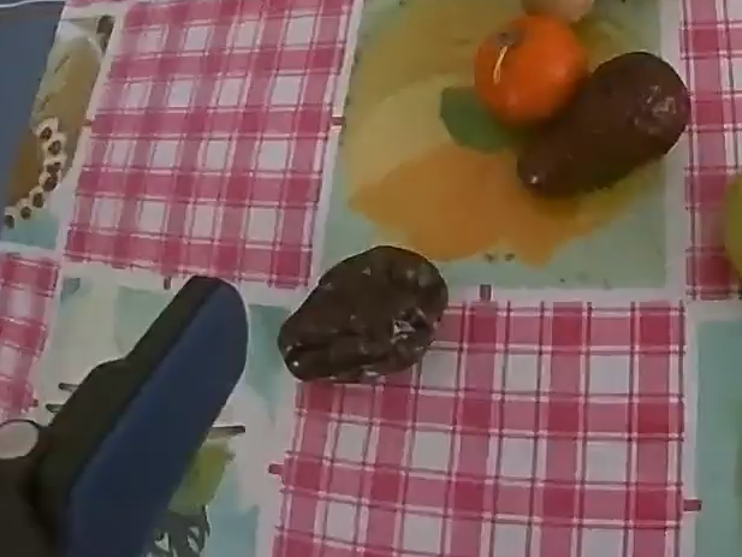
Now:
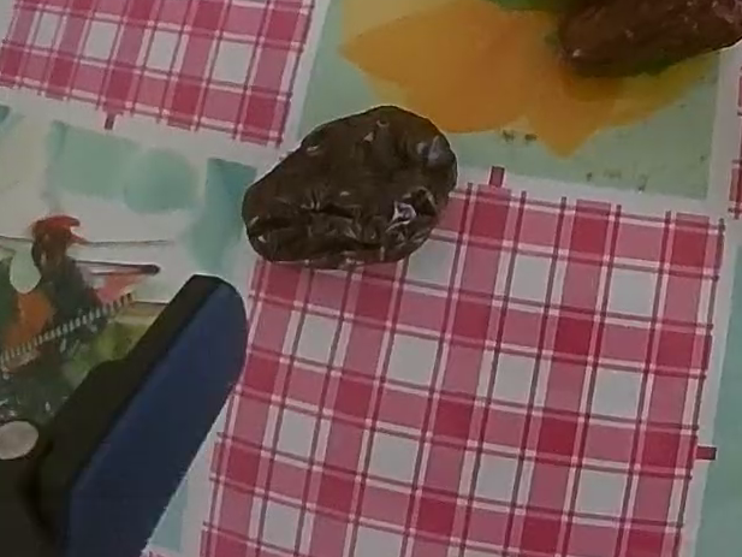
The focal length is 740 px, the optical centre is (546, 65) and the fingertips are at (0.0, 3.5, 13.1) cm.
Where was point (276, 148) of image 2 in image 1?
[303, 290]
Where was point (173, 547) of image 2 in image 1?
out of view
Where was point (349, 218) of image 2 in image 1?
[360, 337]
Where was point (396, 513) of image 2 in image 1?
out of view
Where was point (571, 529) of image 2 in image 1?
out of view
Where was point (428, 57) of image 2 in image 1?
[419, 200]
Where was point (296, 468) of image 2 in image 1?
[343, 550]
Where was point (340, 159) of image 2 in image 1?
[348, 290]
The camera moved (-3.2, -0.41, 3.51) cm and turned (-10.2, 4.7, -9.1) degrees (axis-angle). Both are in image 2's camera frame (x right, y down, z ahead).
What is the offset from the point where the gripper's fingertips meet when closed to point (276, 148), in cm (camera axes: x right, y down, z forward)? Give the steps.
Match in image 1: (303, 290)
Lens distortion: too large to triangulate
Estimated depth ≈ 19.5 cm
Right of the camera ≈ -7.5 cm
Down from the camera ≈ 2.3 cm
Offset = (right, down, depth) − fingertips = (-7.5, 2.3, 19.5) − (0.0, 3.5, 13.1) = (-7.5, -1.2, 6.4) cm
Is that point where the fingertips would close? no
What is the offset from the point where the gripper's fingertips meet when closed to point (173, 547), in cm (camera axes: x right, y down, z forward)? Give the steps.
Match in image 1: out of view, so can't triangulate
Estimated depth ≈ 15.2 cm
Right of the camera ≈ -10.2 cm
Down from the camera ≈ 13.2 cm
Offset = (right, down, depth) − fingertips = (-10.2, 13.2, 15.2) − (0.0, 3.5, 13.1) = (-10.2, 9.7, 2.1) cm
Is that point where the fingertips would close? no
